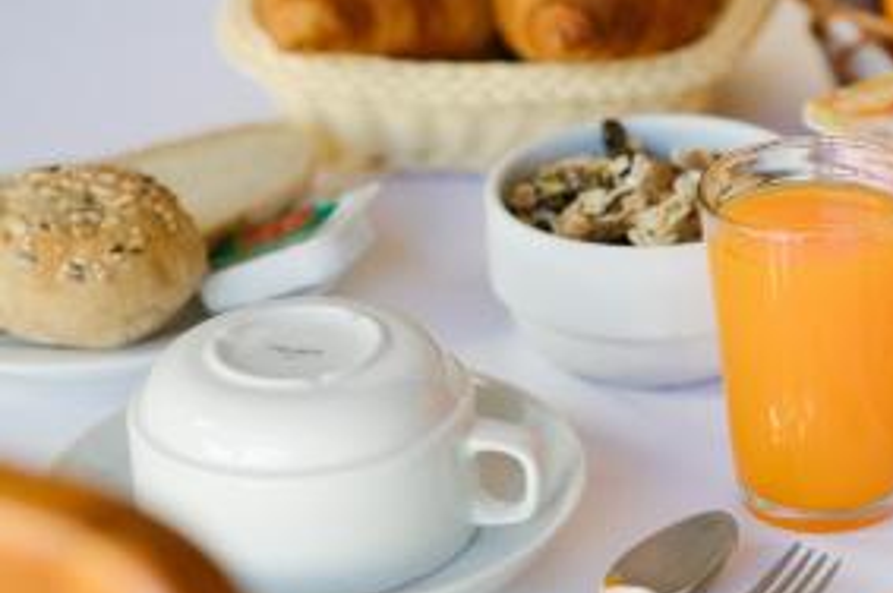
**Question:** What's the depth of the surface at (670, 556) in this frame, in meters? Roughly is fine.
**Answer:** About 1.23 meters.

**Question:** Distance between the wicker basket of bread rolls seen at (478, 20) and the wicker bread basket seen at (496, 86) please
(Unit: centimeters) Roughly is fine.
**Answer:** About 6 centimeters, straight-line.

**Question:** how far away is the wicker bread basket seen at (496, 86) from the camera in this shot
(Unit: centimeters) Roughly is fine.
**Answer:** Roughly 147 centimeters.

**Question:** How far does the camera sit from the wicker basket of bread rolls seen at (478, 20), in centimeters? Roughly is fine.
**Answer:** I'd estimate 152 centimeters.

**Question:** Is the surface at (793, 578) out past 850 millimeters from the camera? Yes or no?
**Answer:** Yes.

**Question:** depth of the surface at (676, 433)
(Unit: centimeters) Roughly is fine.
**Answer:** That's 132 centimeters.

